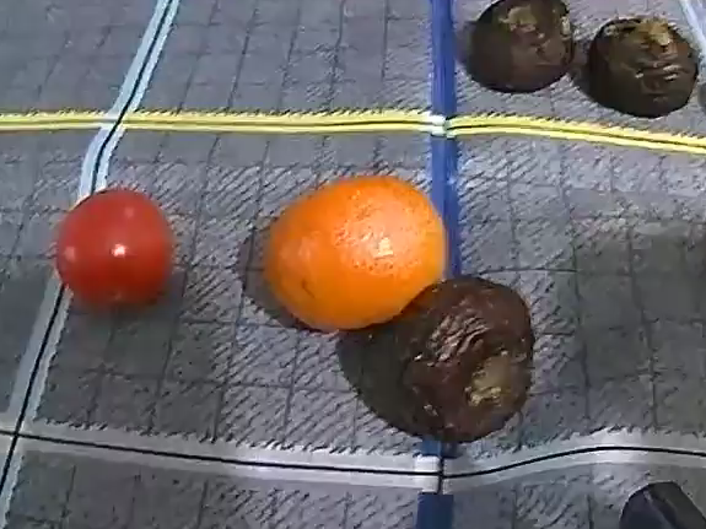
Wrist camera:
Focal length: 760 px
To get to the red tomato at (113, 239) in this view, which way must the dark wrinkled fruit at (523, 41) slide, left or right?

left

which way does the red tomato at (113, 239) move in the image to get to the dark wrinkled fruit at (523, 41), up or down?

up

Given a maximum jaw aperture of 1.3 centimeters, is the red tomato at (113, 239) too wide to be grasped between the jaws? (Y/N)

Y

